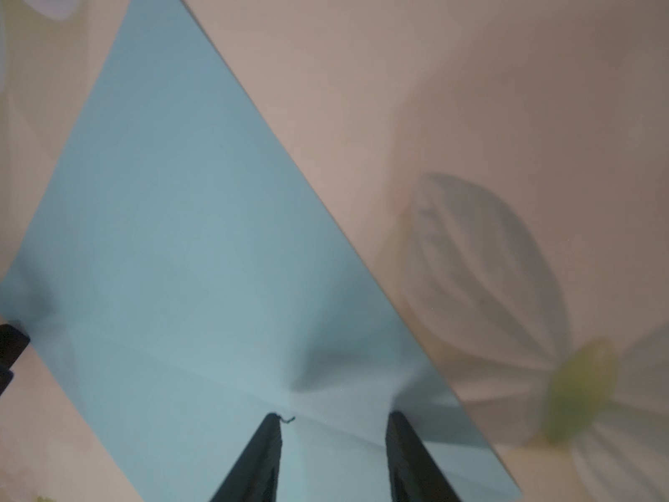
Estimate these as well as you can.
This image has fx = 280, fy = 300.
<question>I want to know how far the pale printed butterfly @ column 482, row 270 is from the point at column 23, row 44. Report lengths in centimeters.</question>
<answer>18.4</answer>
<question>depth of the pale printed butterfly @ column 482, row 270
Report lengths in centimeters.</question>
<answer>8.1</answer>
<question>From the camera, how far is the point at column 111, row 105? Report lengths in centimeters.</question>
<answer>10.4</answer>
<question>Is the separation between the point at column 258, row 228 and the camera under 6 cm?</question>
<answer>Nope</answer>
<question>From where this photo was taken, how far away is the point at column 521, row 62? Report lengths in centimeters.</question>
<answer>6.6</answer>
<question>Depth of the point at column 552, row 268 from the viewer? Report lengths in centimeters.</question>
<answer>7.4</answer>
